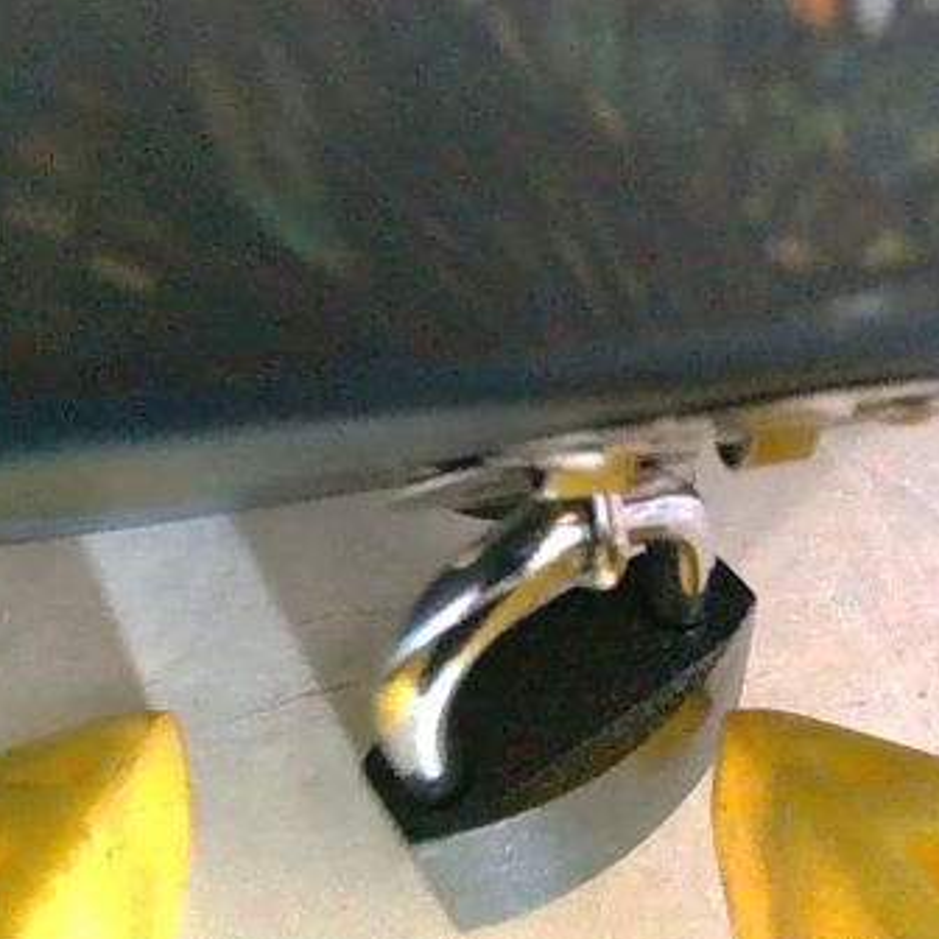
- How far to the side of the end effector does the padlock seen at (557,733) lie? (in centimeters)
- right 0.7 centimeters
- The gripper tips — how far from the tin seen at (403,20)? (in centimeters)
- 7.5 centimeters
- For pointing straight at the padlock seen at (557,733), is the needed shift up or down in the camera frame?
- up
